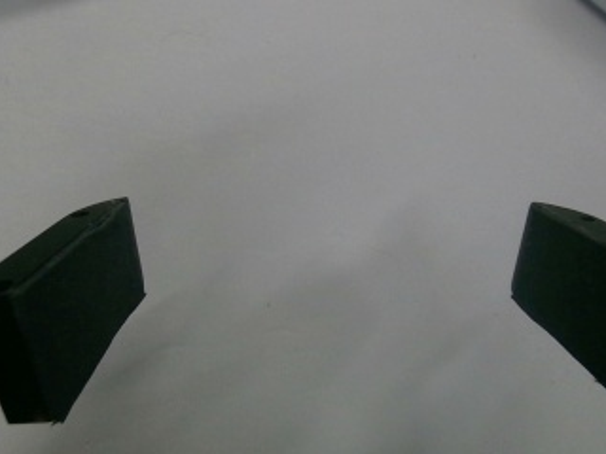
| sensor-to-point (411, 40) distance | 7.4in |
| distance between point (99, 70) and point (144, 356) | 4.3in |
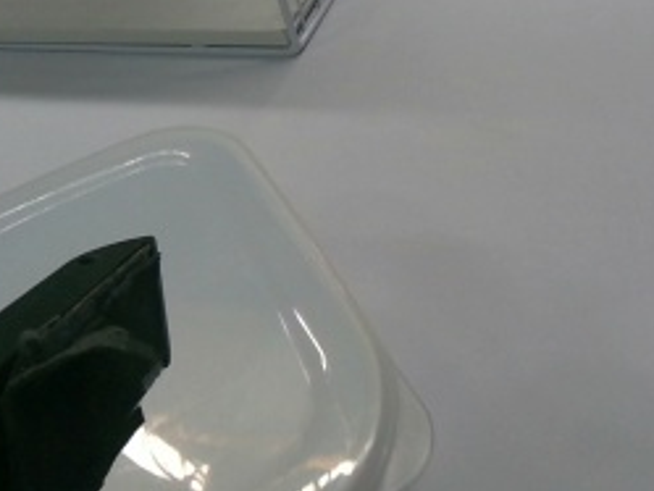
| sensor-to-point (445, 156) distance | 9.1in |
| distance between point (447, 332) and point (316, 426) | 2.0in |
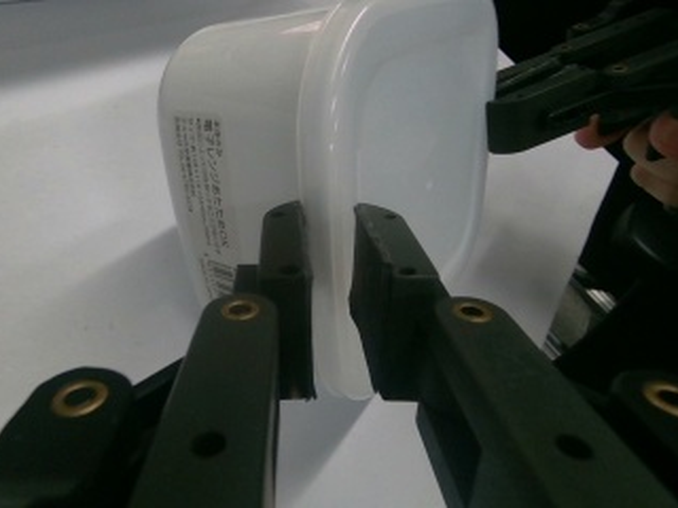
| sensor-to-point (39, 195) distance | 6.2in |
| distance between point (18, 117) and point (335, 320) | 6.0in |
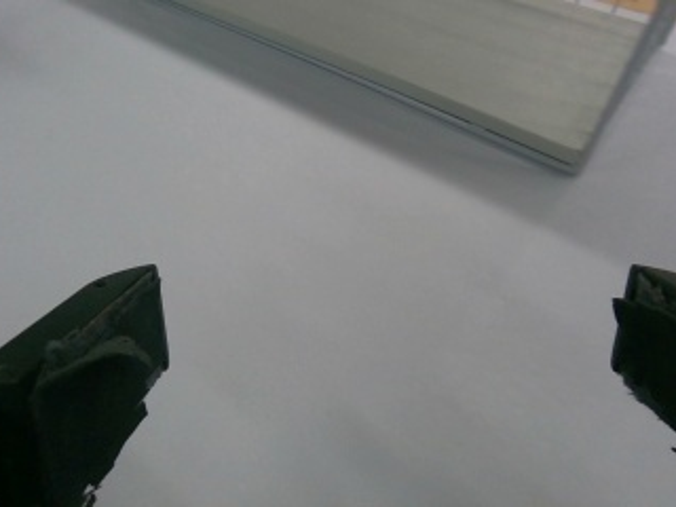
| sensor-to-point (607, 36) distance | 11.6in |
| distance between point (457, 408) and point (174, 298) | 5.0in |
